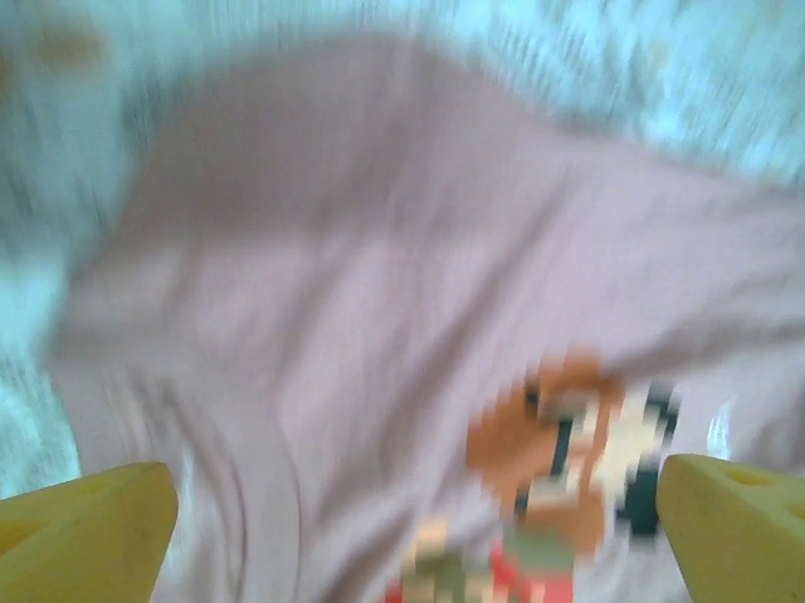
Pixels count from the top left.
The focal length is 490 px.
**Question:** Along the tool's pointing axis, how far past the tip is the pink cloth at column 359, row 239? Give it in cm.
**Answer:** 15.6 cm

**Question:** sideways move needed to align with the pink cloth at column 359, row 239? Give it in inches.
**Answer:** 1.0 in left

